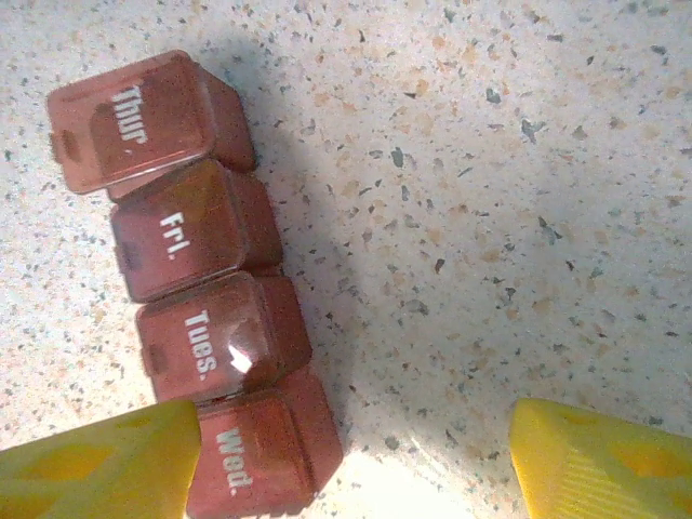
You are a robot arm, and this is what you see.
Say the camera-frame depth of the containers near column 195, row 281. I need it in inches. It's 4.1 in away.
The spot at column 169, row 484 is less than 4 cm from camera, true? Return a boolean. false
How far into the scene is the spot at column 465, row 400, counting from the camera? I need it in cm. Looks like 10.4 cm.
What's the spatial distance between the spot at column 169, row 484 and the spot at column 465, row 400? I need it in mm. 68 mm
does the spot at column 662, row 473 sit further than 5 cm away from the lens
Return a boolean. true
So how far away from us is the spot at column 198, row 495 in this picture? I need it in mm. Looks like 104 mm.
